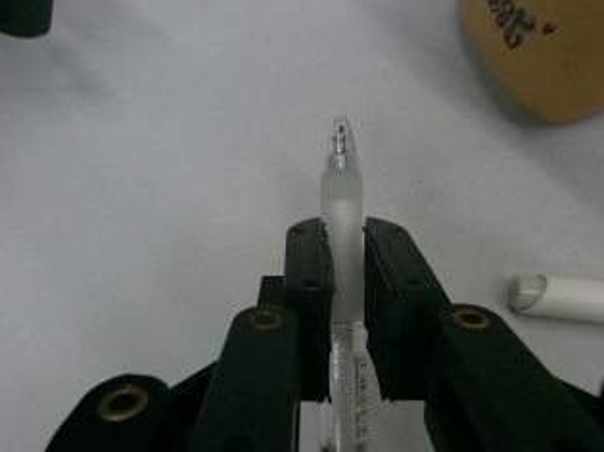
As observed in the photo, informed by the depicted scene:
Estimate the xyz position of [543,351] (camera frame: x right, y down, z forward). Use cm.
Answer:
(7.5, 3.9, 12.8)

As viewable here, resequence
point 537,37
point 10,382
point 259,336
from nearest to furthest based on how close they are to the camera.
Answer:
point 259,336, point 537,37, point 10,382

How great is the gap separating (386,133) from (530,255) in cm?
6.6

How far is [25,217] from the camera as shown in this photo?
17.1 centimetres

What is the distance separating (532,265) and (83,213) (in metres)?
0.167

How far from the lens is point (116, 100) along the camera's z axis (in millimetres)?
181

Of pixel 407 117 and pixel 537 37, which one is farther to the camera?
pixel 407 117

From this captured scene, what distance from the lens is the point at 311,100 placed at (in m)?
0.166

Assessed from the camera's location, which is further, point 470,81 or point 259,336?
point 470,81

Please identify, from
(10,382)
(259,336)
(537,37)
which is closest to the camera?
(259,336)

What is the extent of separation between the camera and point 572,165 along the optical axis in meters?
0.143

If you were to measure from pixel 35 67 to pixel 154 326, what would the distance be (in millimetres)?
138

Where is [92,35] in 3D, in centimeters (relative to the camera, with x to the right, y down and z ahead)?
(-9.8, -8.9, 19.5)

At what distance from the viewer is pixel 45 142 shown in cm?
18.1

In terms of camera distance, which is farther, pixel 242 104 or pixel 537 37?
pixel 242 104

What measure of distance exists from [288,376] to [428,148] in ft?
0.388

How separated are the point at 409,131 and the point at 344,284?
3.50 inches

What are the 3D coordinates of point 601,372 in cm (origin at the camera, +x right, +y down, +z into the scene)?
(9.0, 4.4, 12.4)

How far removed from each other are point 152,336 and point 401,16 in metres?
0.159

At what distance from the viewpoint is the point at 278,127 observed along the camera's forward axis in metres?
0.165

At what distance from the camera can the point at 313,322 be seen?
74 mm

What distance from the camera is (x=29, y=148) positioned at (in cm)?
18.1

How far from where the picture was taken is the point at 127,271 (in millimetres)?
157
